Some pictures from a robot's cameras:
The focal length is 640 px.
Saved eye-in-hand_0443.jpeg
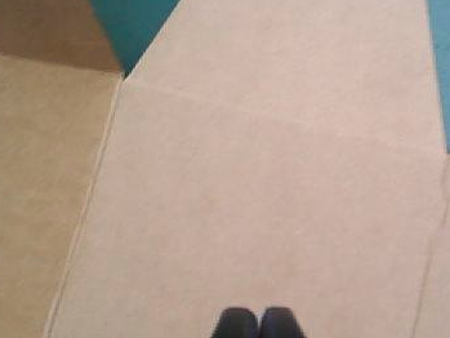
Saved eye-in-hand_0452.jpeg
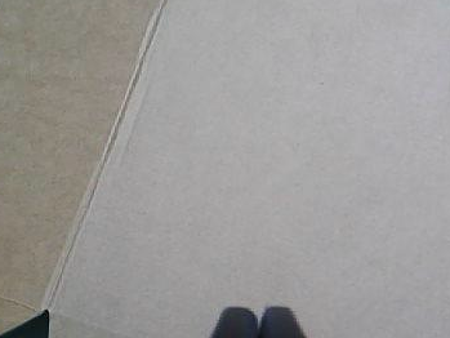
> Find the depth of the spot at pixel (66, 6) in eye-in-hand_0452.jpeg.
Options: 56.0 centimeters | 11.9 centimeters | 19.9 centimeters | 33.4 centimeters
33.4 centimeters
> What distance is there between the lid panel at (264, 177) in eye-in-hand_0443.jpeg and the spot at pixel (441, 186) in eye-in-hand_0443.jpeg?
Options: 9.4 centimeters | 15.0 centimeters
9.4 centimeters
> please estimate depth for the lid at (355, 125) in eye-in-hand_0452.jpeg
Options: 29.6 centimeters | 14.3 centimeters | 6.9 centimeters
29.6 centimeters
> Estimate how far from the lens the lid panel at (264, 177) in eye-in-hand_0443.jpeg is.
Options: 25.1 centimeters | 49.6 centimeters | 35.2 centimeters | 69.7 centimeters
35.2 centimeters
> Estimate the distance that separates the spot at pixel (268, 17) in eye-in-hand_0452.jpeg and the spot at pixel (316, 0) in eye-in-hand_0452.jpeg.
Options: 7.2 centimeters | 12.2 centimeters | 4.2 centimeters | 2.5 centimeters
2.5 centimeters
